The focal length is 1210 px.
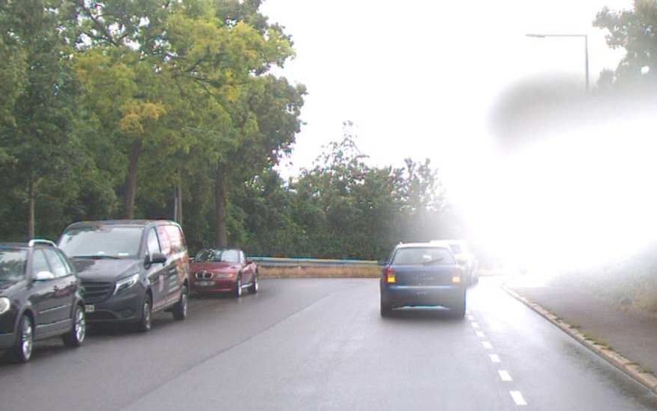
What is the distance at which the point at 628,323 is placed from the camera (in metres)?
20.6

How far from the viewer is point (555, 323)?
2240 cm

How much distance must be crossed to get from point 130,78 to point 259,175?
2352 cm

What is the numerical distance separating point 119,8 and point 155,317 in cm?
1354

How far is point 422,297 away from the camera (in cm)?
2311

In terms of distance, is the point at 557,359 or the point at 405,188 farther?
the point at 405,188

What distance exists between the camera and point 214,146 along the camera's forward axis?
3490 centimetres

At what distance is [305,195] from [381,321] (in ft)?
110

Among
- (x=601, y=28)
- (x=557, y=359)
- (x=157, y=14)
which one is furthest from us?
(x=157, y=14)

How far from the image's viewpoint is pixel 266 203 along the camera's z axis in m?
54.6

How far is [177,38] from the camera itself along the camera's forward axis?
3092 cm

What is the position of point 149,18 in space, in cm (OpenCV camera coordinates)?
(-443, -444, 3083)

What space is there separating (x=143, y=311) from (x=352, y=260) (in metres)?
39.0

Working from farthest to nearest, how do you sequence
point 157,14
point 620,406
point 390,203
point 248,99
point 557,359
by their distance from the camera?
1. point 390,203
2. point 248,99
3. point 157,14
4. point 557,359
5. point 620,406

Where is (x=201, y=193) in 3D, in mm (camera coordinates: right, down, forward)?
(-4880, -434, 47574)

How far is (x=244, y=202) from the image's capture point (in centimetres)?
5473

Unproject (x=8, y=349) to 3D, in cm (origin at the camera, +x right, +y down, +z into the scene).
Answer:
(-399, 173, 1558)

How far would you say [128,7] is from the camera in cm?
3043

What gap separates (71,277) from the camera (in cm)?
1813

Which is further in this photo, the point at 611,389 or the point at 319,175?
the point at 319,175

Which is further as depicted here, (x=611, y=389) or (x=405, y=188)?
(x=405, y=188)

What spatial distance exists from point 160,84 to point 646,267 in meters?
12.5

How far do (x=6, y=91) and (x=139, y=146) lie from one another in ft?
38.7
